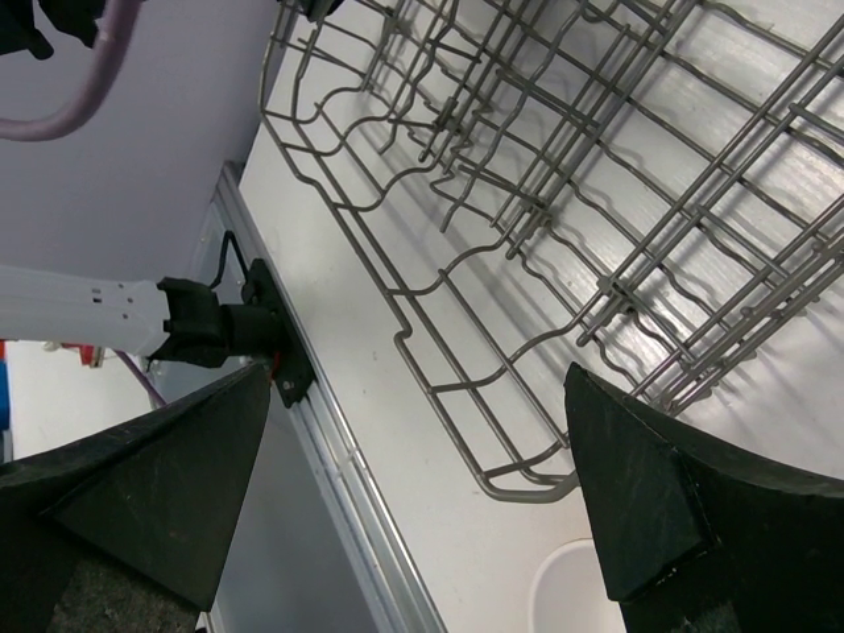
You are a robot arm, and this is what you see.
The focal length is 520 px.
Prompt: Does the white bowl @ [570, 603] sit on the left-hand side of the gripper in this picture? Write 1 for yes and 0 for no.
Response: 0

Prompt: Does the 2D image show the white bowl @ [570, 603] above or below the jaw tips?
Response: below

